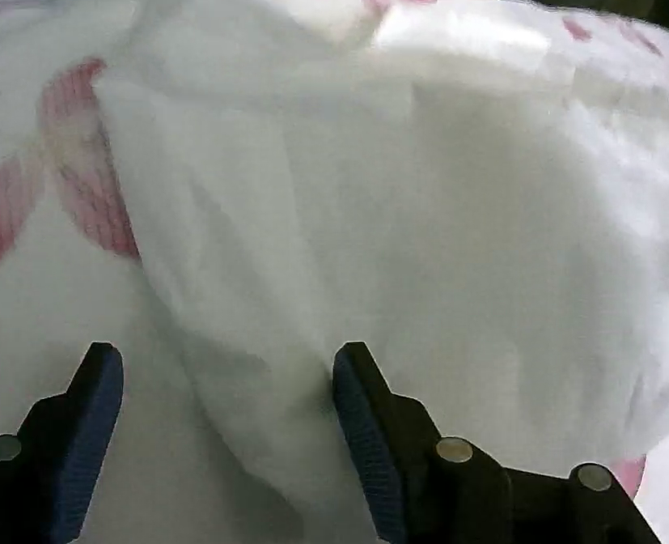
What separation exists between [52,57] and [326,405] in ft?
0.578

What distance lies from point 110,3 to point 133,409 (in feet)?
0.651

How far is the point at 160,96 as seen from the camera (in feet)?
0.583

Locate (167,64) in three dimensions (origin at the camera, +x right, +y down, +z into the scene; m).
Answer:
(-0.069, -0.088, 0.190)

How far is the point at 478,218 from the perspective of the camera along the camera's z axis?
0.576ft

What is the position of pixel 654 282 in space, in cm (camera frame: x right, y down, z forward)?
(13.8, 0.8, 18.1)

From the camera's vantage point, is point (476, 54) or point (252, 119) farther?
point (476, 54)

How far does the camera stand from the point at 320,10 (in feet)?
0.825

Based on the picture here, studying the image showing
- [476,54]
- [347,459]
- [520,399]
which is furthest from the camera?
[476,54]

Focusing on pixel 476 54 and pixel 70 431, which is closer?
pixel 70 431

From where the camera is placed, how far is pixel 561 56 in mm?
314

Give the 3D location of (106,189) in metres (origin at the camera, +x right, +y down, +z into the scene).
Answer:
(-0.072, -0.026, 0.146)

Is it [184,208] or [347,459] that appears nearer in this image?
[347,459]

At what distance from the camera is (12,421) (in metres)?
0.101

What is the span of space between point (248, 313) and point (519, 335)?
8.7 centimetres

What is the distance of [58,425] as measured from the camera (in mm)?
78

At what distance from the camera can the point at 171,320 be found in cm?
12.9

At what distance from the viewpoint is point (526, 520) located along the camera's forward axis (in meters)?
0.076

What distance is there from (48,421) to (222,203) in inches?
3.66

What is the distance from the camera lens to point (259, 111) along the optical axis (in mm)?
188

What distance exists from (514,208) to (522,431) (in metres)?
0.083

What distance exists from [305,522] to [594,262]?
13.8 cm

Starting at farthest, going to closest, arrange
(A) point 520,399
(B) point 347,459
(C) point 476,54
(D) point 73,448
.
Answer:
1. (C) point 476,54
2. (A) point 520,399
3. (B) point 347,459
4. (D) point 73,448
